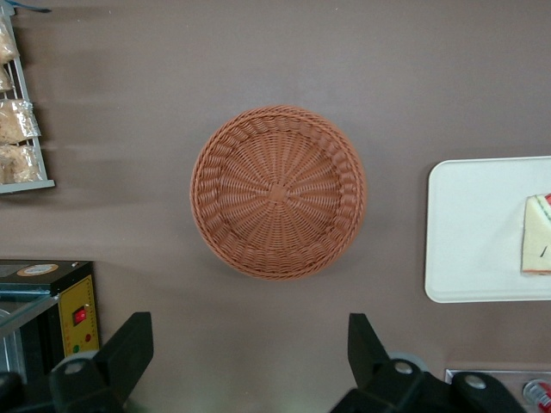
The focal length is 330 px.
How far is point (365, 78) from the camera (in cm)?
56.8
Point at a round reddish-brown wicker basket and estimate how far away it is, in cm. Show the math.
Location: (280, 189)
Endpoints: (190, 192), (366, 192)
Size in the image = 366 - 190 = 176 px
Real size: about 29.0 cm
Distance from the camera = focal length * real size / size in the image = 330 * 29.0 / 176 = 54.4 cm
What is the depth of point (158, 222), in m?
0.630
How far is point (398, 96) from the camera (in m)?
0.571
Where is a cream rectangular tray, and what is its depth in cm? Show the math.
Location: (477, 195)
Endpoints: (488, 159), (488, 300)
Size in the image = 300 - 159 = 141 px
Real size: about 26.4 cm
Distance from the camera = focal length * real size / size in the image = 330 * 26.4 / 141 = 61.8 cm
